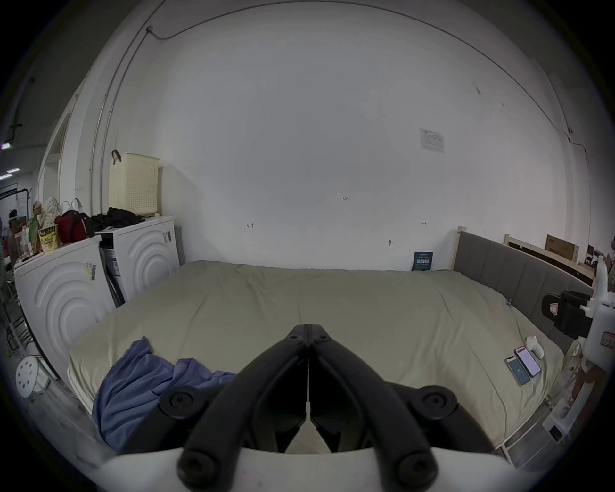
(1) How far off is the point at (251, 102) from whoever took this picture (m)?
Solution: Around 1.008 m.
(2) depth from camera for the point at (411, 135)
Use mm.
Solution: It's roughly 1010 mm from the lens.
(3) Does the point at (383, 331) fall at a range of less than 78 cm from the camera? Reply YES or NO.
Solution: YES
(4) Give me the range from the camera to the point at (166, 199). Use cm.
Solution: About 121.0 cm from the camera.
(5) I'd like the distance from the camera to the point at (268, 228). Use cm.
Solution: Roughly 122.5 cm.
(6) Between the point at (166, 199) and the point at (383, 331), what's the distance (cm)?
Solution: Estimated: 174.9 cm.
